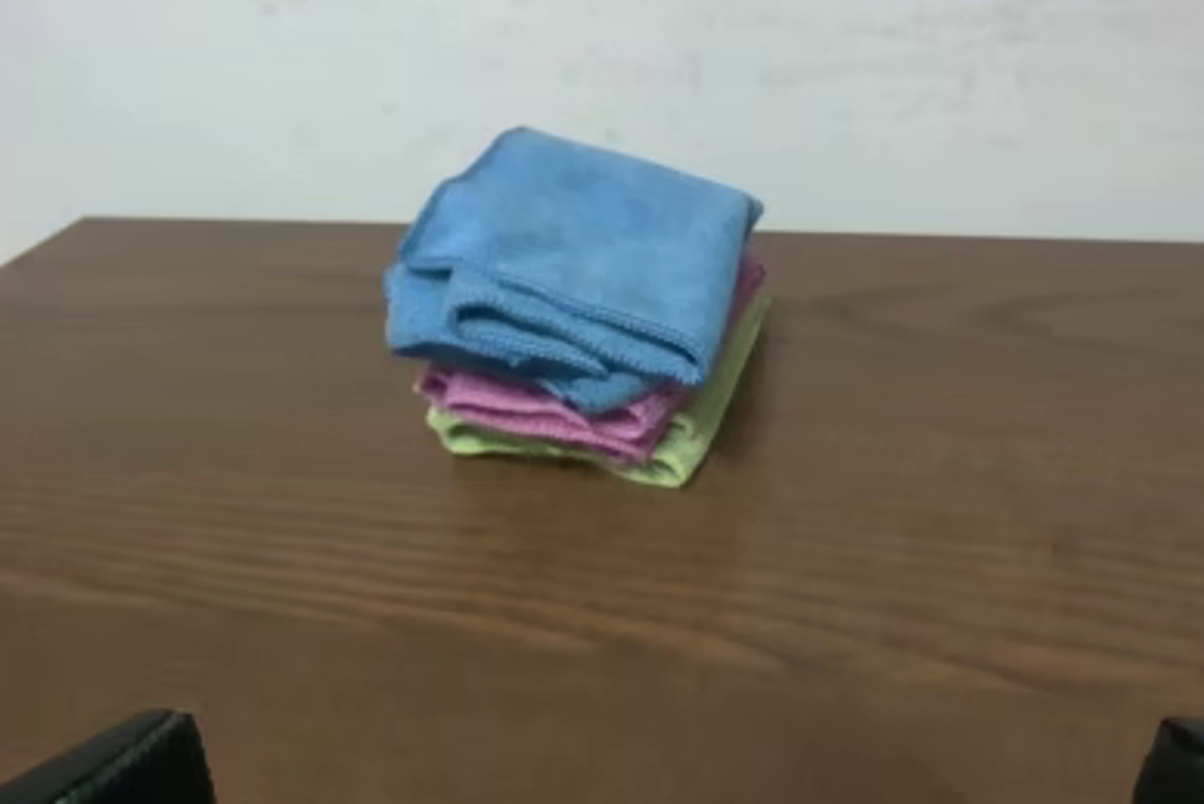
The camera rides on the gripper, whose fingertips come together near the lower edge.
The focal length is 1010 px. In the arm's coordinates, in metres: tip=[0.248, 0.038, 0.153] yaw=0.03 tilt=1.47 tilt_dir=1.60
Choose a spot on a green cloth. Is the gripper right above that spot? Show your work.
Green cloth: at (473, 439)
Going straight down, the gripper lands: below the image
Gap right in the image ≈ -0.084 m
Gap up in the image ≈ 0.291 m
Image right, in the arm's axes = (cos(yaw), sin(yaw)) = (cos(0.03), sin(0.03)) = (1.000, 0.030)
Image up, in the arm's axes = (-sin(yaw), cos(yaw)) = (-0.030, 1.000)
Move = gap right × image right + gap up × image up = -0.084 × (1.000, 0.030) + 0.291 × (-0.030, 1.000) = (-0.093, 0.288) m
Goal = tip + move = (0.248, 0.038) + (-0.093, 0.288) = (0.155, 0.326) m
Distance to move = √((-0.093)² + 0.288²) = 0.303 m
Lined up (within 0.02 m)? 0.303 ≥ 0.02, so no
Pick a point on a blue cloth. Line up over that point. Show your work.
Blue cloth: at (563, 280)
Going straight down, the gripper lands: below the image
Gap right in the image ≈ -0.039 m
Gap up in the image ≈ 0.279 m
Image right, in the arm's axes = (cos(yaw), sin(yaw)) = (cos(0.03), sin(0.03)) = (1.000, 0.030)
Image up, in the arm's axes = (-sin(yaw), cos(yaw)) = (-0.030, 1.000)
Move = gap right × image right + gap up × image up = -0.039 × (1.000, 0.030) + 0.279 × (-0.030, 1.000) = (-0.047, 0.278) m
Goal = tip + move = (0.248, 0.038) + (-0.047, 0.278) = (0.201, 0.316) m
Distance to move = √((-0.047)² + 0.278²) = 0.282 m
Already lined up (within 0.02 m)? 0.282 ≥ 0.02, so no
